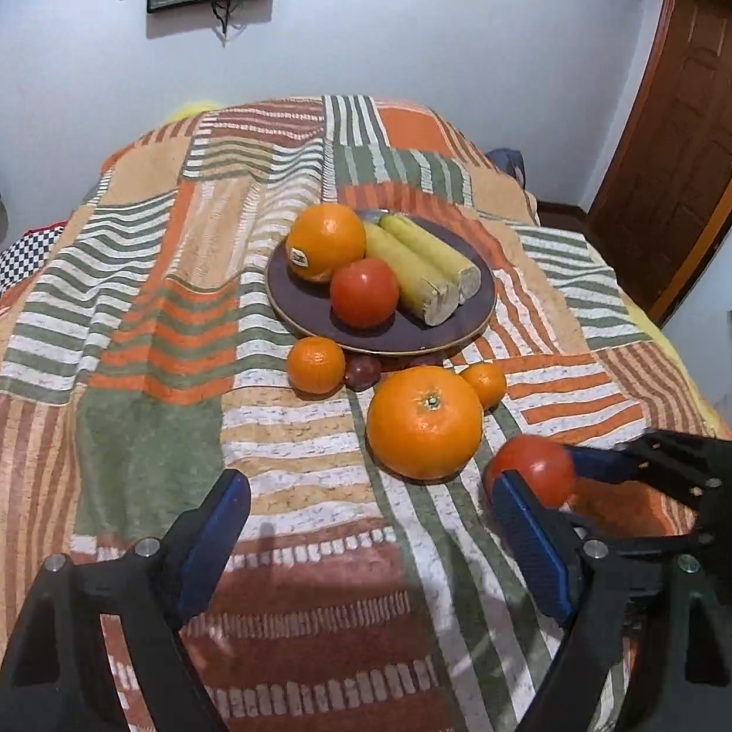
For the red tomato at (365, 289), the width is 4.8 cm.
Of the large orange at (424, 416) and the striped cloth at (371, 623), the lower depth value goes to the striped cloth.
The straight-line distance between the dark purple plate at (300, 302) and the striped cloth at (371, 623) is 21.7 cm.
